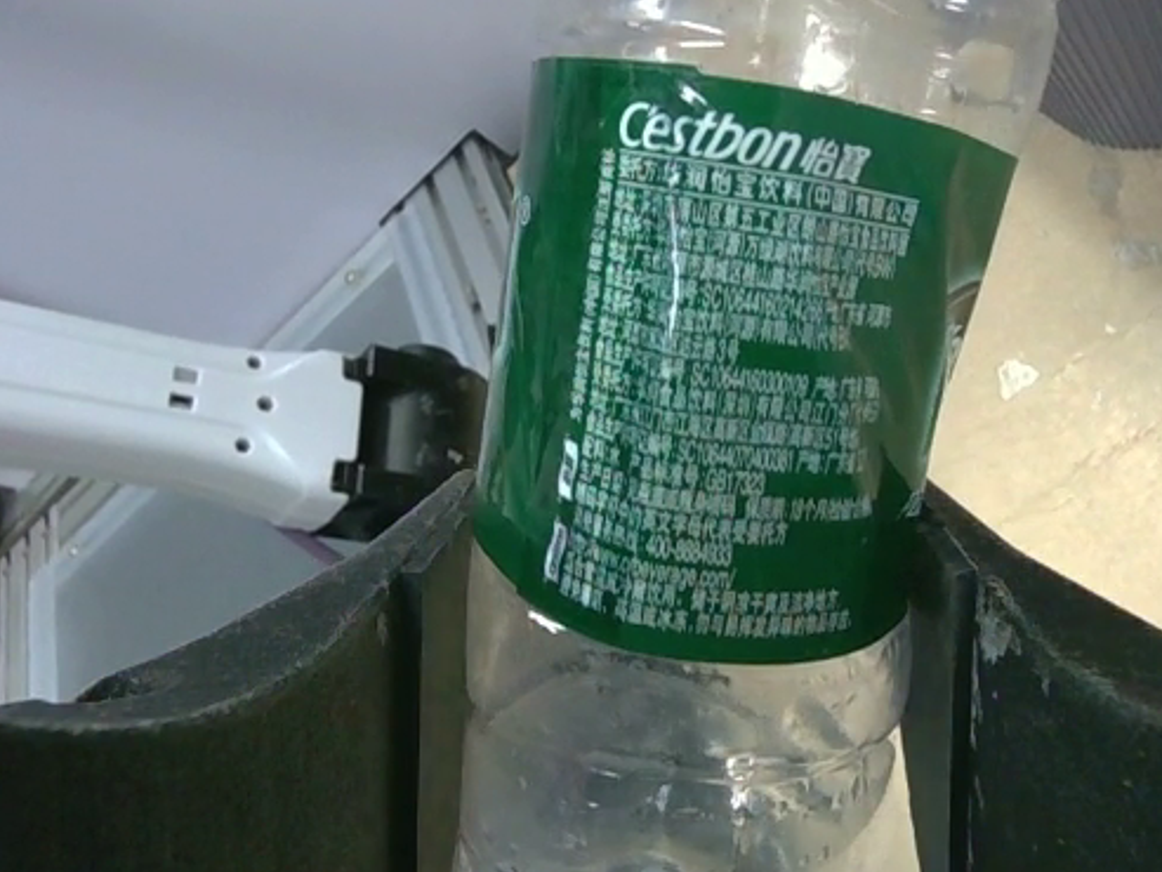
Side to side, the width of the label at [753, 222] is about 49 millimetres.
Seen from the camera, the label at [753, 222] lies at a depth of 99 millimetres.
